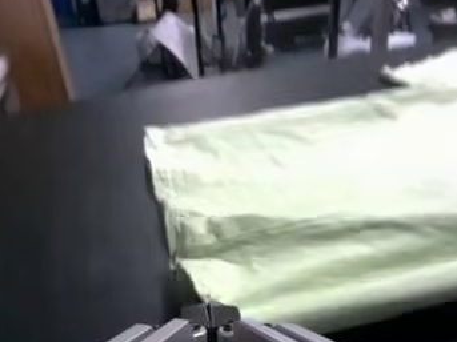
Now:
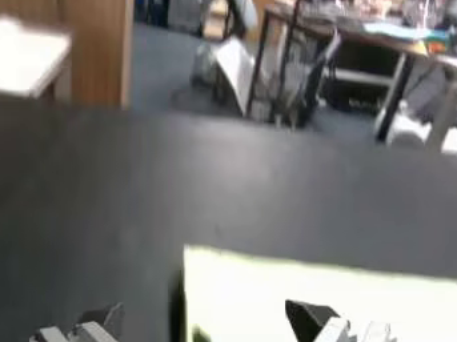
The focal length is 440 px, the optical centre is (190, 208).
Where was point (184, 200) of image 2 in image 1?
[136, 157]
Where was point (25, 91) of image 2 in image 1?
out of view
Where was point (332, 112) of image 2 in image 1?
[281, 54]
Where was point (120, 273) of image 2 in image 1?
[93, 224]
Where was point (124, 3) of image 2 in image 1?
[43, 9]
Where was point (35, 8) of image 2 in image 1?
out of view
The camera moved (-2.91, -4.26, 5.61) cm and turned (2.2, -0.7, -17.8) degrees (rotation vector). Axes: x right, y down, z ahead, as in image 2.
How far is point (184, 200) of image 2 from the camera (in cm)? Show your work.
In image 1: (136, 157)
Lens distortion: small
With the camera's turn undone = (136, 157) rotated by (-2.2, 0.7, 17.8) degrees = (157, 161)
Shift in y = 161 - 200 = -39 px
Pixels from centre = 161 - 208 = -47 px
Depth = (focal length * move down - pixels from centre * move ahead) / shift = (440 * (-4.26) - (-47) * 5.61) / (-39) = (-1874.4 - (-263.67)) / (-39) = -1610.73 / (-39) = 41.3 cm
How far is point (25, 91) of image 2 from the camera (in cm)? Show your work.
In image 1: out of view, so can't triangulate
Estimated depth ≈ 64.6 cm
